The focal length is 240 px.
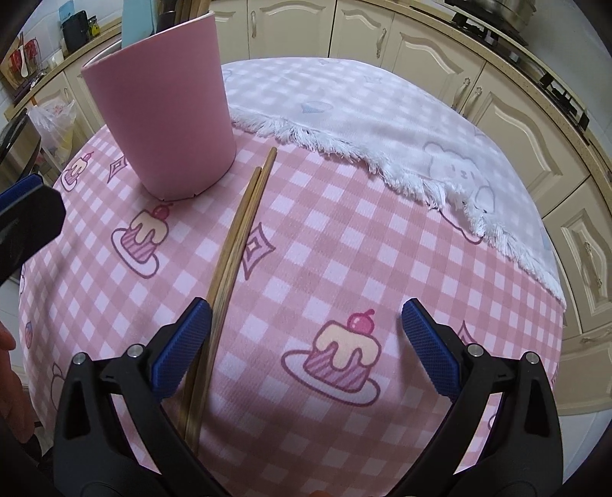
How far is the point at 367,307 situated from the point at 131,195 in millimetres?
184

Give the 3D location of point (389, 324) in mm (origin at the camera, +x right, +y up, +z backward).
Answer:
(45, -49, -119)

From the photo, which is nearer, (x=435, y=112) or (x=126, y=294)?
(x=126, y=294)

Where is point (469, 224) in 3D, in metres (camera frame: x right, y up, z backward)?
(0.123, 0.009, -0.150)

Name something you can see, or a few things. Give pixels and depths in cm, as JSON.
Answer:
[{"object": "white fringed cloth", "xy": [383, 125], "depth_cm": 19.0}, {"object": "pink cup", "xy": [168, 115], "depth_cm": 9.1}, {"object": "pink checked tablecloth", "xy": [344, 237], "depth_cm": 14.0}]

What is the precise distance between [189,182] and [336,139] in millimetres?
111

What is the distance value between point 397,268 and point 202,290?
0.114 meters

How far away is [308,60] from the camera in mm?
251

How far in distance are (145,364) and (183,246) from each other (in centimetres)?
8.3

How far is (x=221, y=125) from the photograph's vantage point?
0.130m

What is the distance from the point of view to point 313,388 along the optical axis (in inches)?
3.98

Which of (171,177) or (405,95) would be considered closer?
(171,177)

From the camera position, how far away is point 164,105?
3.36 inches

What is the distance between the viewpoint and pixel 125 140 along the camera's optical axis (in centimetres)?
9.4

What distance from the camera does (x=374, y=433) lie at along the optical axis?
0.089 meters

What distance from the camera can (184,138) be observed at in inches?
4.28

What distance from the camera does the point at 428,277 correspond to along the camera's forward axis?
13.2 centimetres

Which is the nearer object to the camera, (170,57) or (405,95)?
(170,57)
